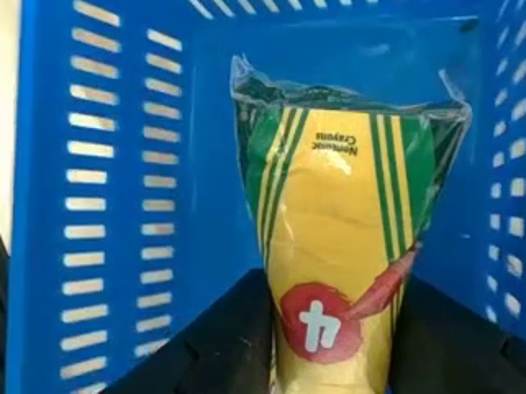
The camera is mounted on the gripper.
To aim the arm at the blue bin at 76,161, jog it 6.1 cm to the left and 2.1 cm up.
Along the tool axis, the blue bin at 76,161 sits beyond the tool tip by 2.8 cm.
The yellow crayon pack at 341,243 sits 8.0 cm from the camera.
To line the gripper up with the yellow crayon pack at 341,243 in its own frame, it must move 2.2 cm up.
